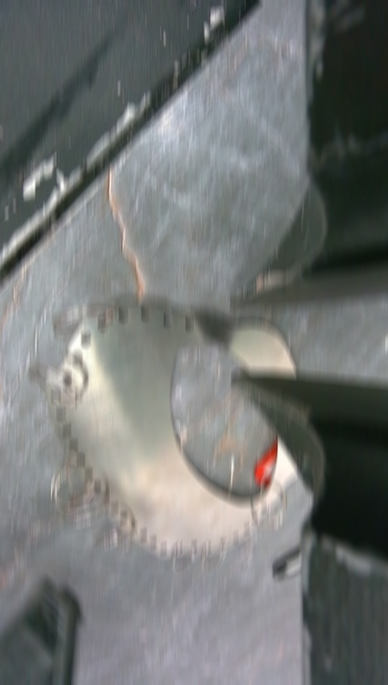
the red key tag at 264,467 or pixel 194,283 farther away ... the red key tag at 264,467
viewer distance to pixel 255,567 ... 10.2 inches
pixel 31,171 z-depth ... 4.4 inches
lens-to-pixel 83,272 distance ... 5.2 inches
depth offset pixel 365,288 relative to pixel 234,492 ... -4.9 inches
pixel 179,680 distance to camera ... 12.0 inches
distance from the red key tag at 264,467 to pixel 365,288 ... 5.8 inches
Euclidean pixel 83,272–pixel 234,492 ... 6.2 inches
